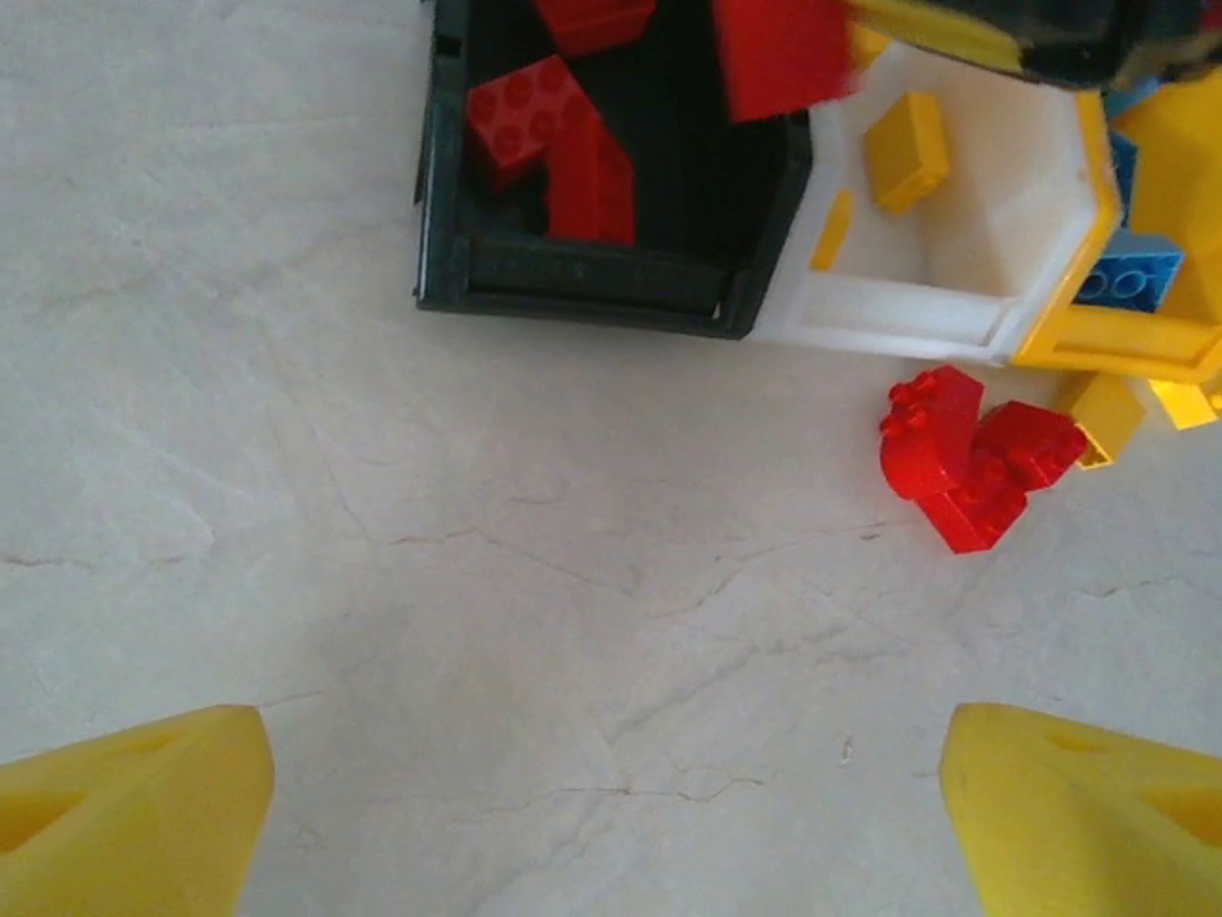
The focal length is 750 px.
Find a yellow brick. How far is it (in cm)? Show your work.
Location: (909, 149)
Edge pixels: (899, 100), (914, 202)
Apparent span = √((914 - 899)² + (202 - 100)²) = 103 px
Real span ≈ 4.5 cm
Distance from the camera = focal length · real span / apparent span = 750 · 4.5 / 103 = 32.8 cm
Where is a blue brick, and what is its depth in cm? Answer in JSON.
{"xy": [1129, 277], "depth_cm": 32.9}
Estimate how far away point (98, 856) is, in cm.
6.3
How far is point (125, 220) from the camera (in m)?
0.247
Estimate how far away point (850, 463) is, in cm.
31.3
